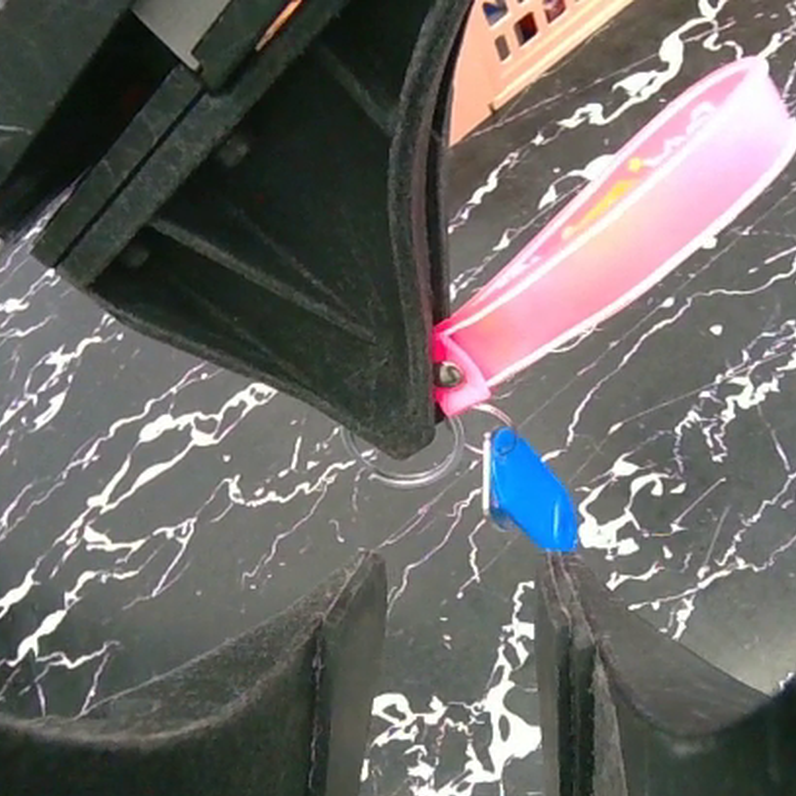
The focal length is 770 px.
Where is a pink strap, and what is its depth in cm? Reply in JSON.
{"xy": [722, 141], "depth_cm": 14.5}
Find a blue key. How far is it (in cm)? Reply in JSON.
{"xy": [523, 493], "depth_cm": 18.7}
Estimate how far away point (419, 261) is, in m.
0.139
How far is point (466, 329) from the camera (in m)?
0.162
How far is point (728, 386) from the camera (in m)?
0.314
